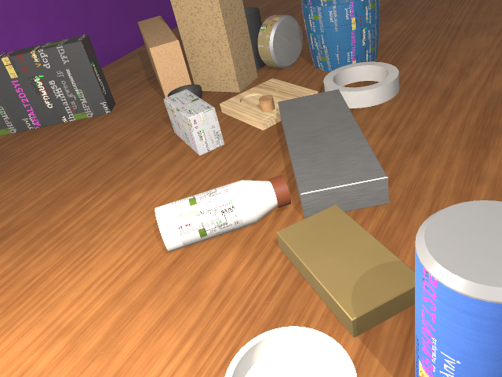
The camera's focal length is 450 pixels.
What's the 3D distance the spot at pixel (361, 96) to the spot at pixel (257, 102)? 147 mm
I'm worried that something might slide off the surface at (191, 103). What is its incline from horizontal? 0°
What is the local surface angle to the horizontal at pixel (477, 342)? 90°
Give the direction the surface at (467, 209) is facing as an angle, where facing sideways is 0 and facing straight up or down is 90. 90°
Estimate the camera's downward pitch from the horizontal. 34°
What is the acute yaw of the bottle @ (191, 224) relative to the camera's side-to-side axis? 15°
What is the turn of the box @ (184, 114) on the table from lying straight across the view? 61°
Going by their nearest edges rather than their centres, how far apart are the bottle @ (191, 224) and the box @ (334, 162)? 10 mm
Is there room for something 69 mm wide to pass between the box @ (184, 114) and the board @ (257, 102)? no
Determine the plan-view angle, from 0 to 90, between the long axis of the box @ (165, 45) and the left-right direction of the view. 73°
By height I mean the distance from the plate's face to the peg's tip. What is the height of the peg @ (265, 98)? 17 mm
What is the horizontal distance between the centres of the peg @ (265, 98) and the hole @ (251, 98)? 52 mm
